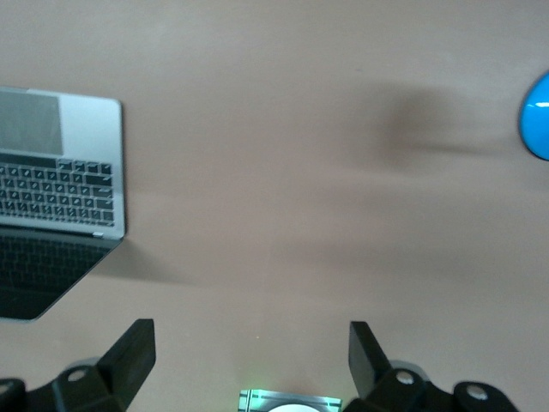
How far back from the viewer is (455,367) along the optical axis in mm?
610

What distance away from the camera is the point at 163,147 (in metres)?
0.488

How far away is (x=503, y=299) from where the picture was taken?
567 mm

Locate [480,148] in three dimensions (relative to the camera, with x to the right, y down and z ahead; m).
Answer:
(0.303, -0.088, 0.489)

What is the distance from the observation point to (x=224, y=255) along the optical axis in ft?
1.775

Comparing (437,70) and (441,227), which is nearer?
(437,70)

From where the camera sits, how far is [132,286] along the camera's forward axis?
0.559 m

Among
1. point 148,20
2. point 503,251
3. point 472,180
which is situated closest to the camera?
point 148,20

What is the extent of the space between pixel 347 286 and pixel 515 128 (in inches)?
13.64

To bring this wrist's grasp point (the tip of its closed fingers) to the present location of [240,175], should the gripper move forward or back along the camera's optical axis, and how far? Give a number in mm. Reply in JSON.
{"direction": "forward", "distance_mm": 338}

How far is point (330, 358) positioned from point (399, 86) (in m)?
0.473

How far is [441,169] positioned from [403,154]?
0.064 metres

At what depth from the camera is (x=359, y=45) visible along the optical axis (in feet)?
1.467

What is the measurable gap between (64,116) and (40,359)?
17.83 inches

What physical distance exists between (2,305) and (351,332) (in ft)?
1.337

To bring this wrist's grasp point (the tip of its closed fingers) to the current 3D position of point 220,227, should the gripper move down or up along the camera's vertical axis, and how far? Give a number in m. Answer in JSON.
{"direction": "up", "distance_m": 0.027}

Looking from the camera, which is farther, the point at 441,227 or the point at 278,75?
the point at 441,227

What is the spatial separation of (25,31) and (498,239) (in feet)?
2.491

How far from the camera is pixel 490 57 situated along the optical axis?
0.452 m

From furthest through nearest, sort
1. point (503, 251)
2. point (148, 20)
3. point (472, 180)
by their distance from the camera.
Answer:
point (503, 251), point (472, 180), point (148, 20)

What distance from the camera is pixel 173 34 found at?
44.3 centimetres

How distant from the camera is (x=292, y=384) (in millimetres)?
622

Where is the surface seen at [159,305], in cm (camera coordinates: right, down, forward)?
(-20.1, 16.8, 57.0)

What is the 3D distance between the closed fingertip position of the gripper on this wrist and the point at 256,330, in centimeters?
45.1

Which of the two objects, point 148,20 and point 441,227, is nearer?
point 148,20

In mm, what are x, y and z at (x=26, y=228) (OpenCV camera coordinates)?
(-398, 34, 522)

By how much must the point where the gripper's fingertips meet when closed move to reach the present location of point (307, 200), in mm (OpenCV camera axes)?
(58, -70, 350)
